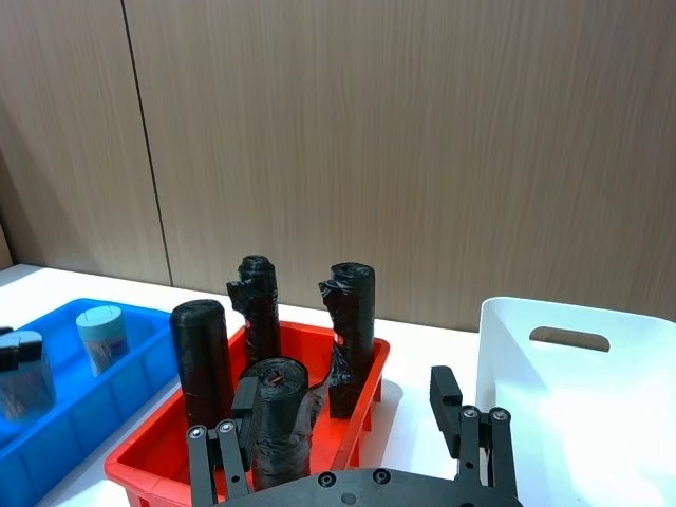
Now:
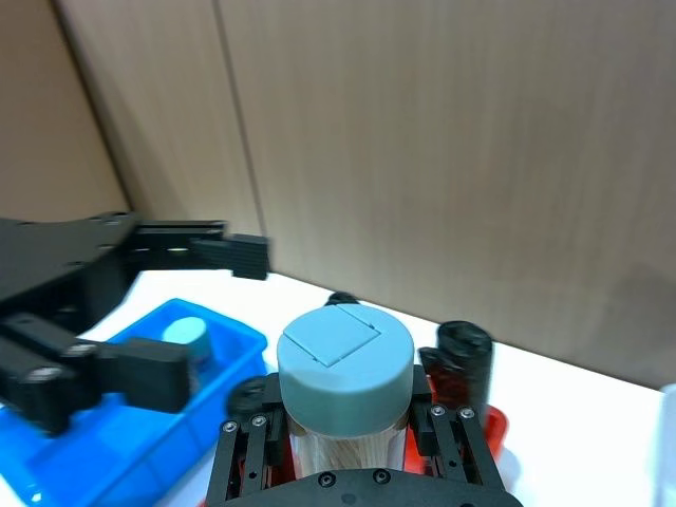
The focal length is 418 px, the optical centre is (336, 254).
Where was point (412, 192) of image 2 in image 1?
[302, 196]
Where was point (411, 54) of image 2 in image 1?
[298, 87]
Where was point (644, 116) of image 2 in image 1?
[454, 130]
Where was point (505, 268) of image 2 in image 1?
[378, 253]
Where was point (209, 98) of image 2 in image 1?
[116, 122]
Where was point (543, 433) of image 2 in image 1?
[416, 370]
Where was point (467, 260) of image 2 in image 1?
[349, 249]
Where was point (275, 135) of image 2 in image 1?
[181, 154]
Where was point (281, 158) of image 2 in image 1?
[186, 175]
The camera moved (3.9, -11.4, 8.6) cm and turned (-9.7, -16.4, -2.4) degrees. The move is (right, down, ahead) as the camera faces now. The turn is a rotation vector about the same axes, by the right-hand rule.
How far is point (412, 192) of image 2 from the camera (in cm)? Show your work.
In image 1: (302, 196)
Lens distortion: small
Without the rotation = (302, 196) rotated by (9.7, 16.4, 2.4) degrees = (428, 120)
Disparity in y = 120 - 192 = -72 px
Pixels from centre = 120 - 254 = -134 px
Depth = (focal length × move down - pixels from centre × move ahead) / disparity = (418 × (-11.4) - (-134) × 8.6) / (-72) = (-4765.2 - (-1152.4)) / (-72) = -3612.8 / (-72) = 50.2 cm
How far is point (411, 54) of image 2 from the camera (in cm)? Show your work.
In image 1: (298, 87)
Lens distortion: small
Without the rotation = (298, 87) rotated by (9.7, 16.4, 2.4) degrees = (431, -5)
Disparity in y = -5 - 54 = -59 px
Pixels from centre = -5 - 254 = -259 px
Depth = (focal length × move down - pixels from centre × move ahead) / disparity = (418 × (-11.4) - (-259) × 8.6) / (-59) = (-4765.2 - (-2227.4)) / (-59) = -2537.8 / (-59) = 43.0 cm
